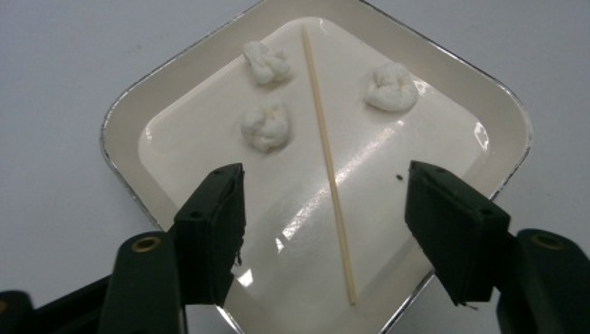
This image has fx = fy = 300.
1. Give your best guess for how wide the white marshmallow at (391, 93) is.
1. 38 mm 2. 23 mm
2. 23 mm
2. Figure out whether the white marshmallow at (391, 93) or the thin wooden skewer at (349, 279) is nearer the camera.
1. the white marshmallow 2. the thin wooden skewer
2. the thin wooden skewer
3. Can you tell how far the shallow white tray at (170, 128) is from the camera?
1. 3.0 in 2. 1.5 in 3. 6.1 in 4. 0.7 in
3. 6.1 in
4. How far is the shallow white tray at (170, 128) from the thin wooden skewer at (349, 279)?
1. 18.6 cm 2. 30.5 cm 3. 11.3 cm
3. 11.3 cm
